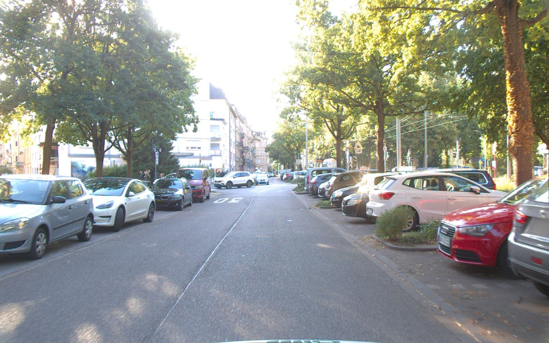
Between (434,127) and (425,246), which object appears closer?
(425,246)

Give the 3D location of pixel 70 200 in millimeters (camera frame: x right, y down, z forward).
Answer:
(-4470, 647, 9907)

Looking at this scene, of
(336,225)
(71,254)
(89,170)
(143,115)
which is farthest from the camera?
(89,170)

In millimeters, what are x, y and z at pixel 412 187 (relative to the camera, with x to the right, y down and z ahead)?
(3354, 447, 11590)

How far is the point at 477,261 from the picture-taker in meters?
6.54

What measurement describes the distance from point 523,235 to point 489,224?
3.43ft

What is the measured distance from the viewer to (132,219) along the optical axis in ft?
46.1

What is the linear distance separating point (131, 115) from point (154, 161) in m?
32.7

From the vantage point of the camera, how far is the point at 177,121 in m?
33.1

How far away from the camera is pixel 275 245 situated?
31.9ft

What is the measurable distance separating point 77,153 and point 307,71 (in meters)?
52.2

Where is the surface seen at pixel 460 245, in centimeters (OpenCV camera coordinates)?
(267, 108, 679)

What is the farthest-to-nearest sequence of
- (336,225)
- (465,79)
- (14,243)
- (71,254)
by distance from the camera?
(465,79), (336,225), (71,254), (14,243)

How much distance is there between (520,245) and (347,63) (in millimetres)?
15666

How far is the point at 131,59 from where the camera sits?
22731 millimetres

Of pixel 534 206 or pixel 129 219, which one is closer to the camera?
pixel 534 206

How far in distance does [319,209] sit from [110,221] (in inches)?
393

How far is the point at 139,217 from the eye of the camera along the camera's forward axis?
14.7 meters

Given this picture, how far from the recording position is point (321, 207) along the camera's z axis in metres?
21.5

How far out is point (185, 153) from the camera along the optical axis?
62.8m

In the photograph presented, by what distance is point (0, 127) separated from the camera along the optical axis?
28.4 metres

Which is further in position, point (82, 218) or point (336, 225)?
point (336, 225)

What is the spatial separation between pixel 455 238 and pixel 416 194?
15.2 feet
